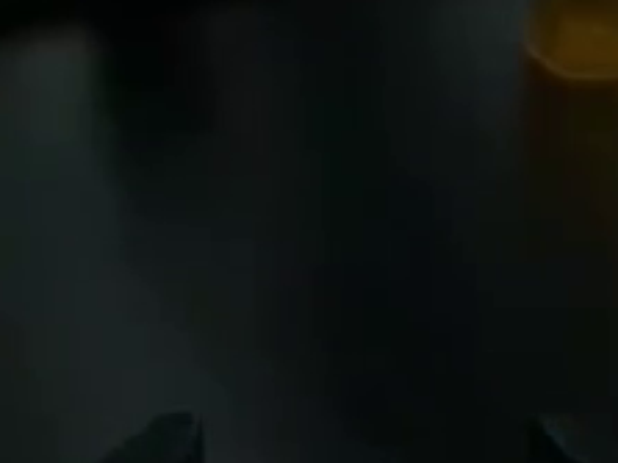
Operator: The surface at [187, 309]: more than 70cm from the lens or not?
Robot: No
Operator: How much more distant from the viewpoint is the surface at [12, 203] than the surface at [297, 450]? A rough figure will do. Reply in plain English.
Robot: The depth gap between the surface at [297, 450] and the farther surface at [12, 203] is 10cm.
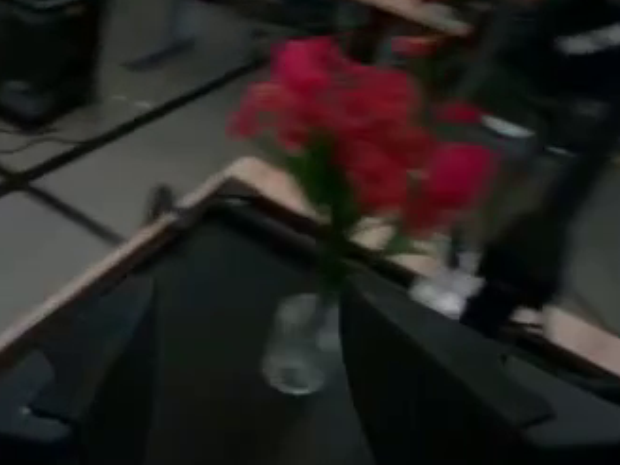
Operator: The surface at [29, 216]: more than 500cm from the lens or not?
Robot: No
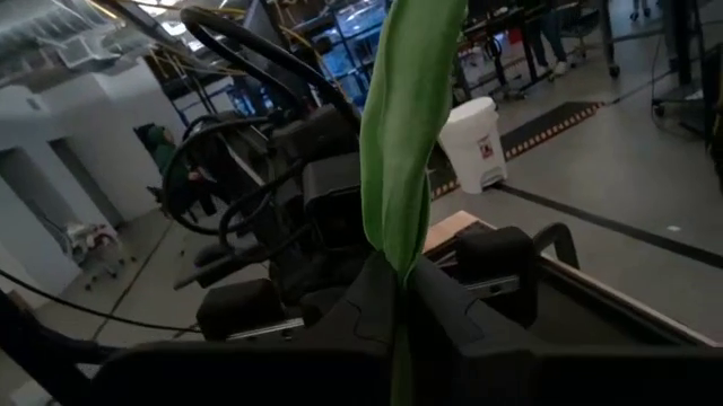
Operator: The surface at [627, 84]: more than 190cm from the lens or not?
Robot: Yes
